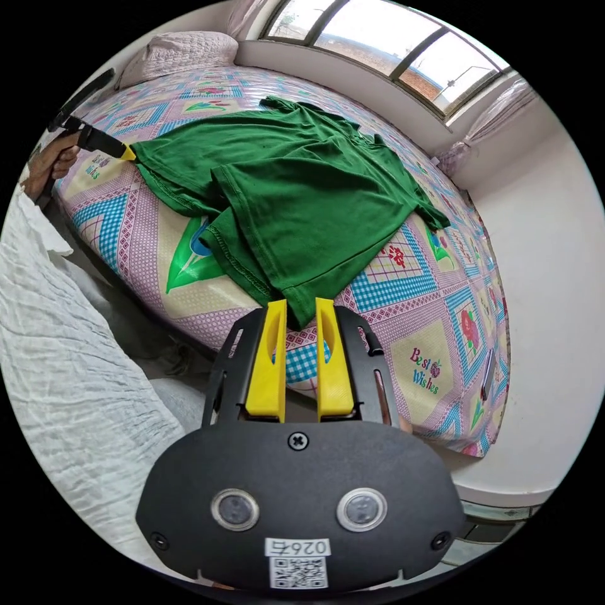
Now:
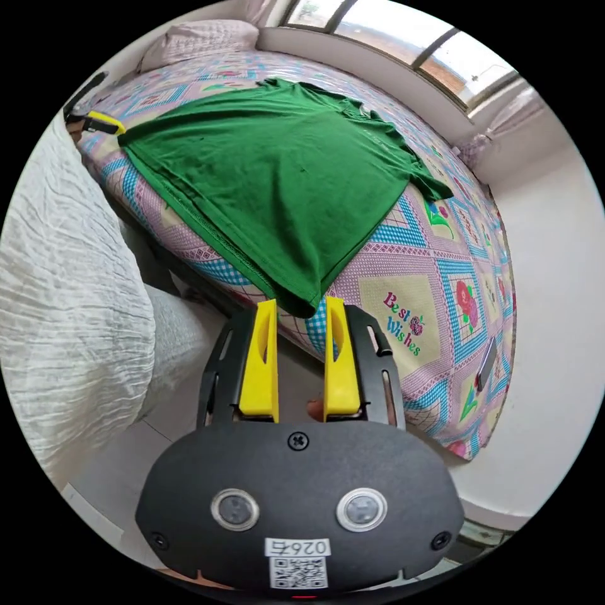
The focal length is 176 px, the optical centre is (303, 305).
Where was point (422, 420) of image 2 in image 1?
[440, 440]
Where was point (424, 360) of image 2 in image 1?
[441, 394]
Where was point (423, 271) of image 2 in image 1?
[437, 315]
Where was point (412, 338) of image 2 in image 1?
[432, 381]
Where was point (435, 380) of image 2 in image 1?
[449, 407]
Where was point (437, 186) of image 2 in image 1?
[437, 216]
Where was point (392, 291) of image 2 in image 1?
[416, 346]
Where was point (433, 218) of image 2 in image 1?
[437, 253]
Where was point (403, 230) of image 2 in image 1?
[419, 279]
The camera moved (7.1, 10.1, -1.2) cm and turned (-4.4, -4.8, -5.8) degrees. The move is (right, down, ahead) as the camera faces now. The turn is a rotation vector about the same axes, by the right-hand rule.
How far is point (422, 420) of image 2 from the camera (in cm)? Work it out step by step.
Same point in image 1: (440, 440)
Lens distortion: too large to triangulate
Depth by eye ≈ 31.2 cm
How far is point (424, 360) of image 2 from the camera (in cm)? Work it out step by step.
Same point in image 1: (441, 394)
Lens distortion: too large to triangulate
Depth by eye ≈ 29.6 cm
